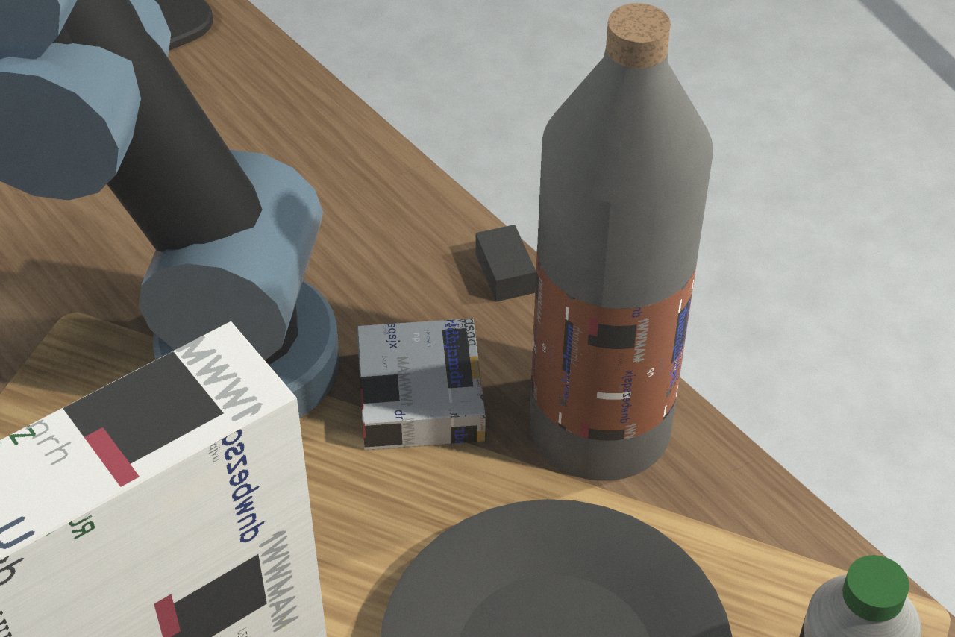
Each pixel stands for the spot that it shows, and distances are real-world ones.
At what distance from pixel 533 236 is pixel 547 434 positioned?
1.271 meters

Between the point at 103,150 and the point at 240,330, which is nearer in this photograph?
the point at 103,150

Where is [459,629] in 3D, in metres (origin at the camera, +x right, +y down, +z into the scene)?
(-0.010, 0.173, 0.914)

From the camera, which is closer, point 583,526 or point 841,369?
point 583,526

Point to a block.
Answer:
[505,262]

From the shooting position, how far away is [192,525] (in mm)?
663

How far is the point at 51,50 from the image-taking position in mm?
820

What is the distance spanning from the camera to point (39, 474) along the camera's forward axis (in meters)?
0.626

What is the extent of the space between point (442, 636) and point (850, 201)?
4.989 ft

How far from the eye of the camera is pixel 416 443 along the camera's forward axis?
100.2 centimetres

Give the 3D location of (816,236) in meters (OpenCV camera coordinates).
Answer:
(0.463, -0.112, 2.242)

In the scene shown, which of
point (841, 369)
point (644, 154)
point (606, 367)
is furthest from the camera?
point (841, 369)

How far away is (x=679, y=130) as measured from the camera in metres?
0.811

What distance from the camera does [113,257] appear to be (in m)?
1.111

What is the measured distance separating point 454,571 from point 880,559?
0.807ft

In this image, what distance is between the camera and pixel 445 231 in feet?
3.703

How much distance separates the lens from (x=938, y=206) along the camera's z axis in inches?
89.87

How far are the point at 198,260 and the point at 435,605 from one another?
233 mm
